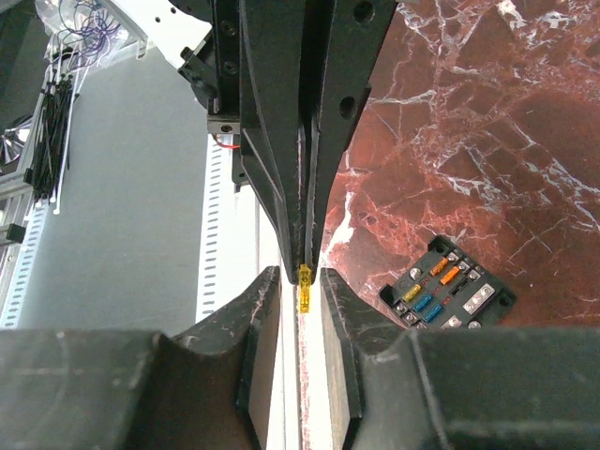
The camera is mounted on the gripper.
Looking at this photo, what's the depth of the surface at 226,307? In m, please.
I'd say 0.097 metres.
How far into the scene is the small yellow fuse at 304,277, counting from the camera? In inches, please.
Estimated at 6.3 inches.
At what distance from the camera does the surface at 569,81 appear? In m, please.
The surface at 569,81 sits about 0.382 metres away.
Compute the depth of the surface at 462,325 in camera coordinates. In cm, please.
It's about 31.4 centimetres away.
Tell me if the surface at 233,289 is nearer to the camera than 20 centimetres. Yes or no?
no
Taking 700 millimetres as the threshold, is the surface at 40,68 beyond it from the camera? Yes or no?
yes
